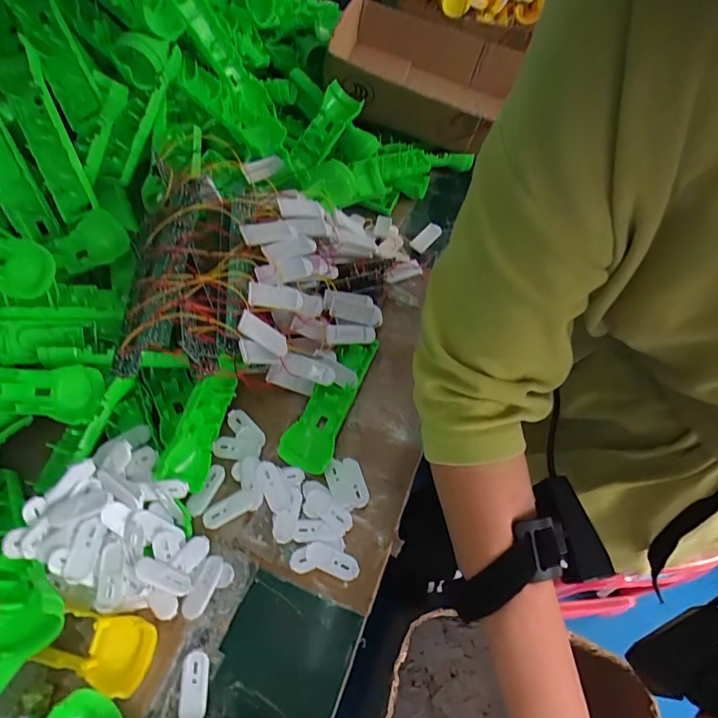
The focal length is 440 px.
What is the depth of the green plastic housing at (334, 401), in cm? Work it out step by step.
Edges: (376, 339), (314, 475)
Actual size ≈ 15.6 cm
Size in pixels = √((376 − 314)² + (475 − 339)²) = 149 px
Depth = focal length × actual size ÷ size in pixels = 440 × 15.6 ÷ 149 = 46.1 cm
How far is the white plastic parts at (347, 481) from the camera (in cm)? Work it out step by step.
Edges: (334, 459), (352, 510)
Actual size ≈ 5.3 cm
Size in pixels = √((352 − 334)² + (510 − 459)²) = 54 px
Depth = focal length × actual size ÷ size in pixels = 440 × 5.3 ÷ 54 = 43.2 cm
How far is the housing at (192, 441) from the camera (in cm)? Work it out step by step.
Edges: (234, 377), (189, 492)
Actual size ≈ 11.3 cm
Size in pixels = √((234 − 189)² + (492 − 377)²) = 123 px
Depth = focal length × actual size ÷ size in pixels = 440 × 11.3 ÷ 123 = 40.4 cm
